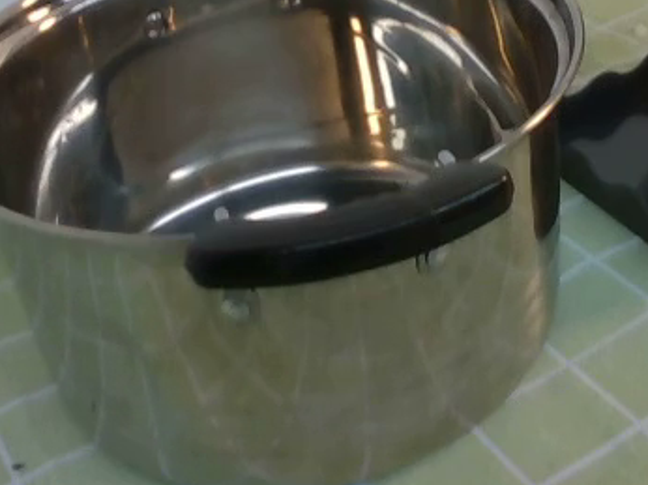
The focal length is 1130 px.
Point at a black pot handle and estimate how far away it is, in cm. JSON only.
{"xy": [388, 229], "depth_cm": 27.8}
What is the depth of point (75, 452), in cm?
44.5
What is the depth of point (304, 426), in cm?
38.3
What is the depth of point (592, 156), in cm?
56.7
